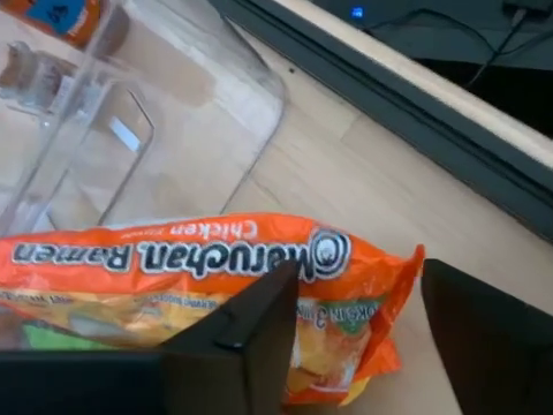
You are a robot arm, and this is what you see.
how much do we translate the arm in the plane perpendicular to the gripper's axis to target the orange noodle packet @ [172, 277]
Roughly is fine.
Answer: 5 centimeters left, 0 centimeters down
